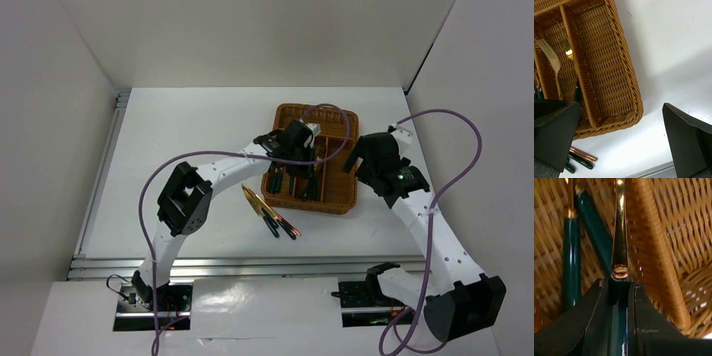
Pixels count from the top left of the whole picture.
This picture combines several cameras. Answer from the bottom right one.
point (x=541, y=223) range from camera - 20 cm.
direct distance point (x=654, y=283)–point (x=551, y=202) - 9 cm.
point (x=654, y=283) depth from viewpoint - 21 cm.
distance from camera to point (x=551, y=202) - 19 cm.
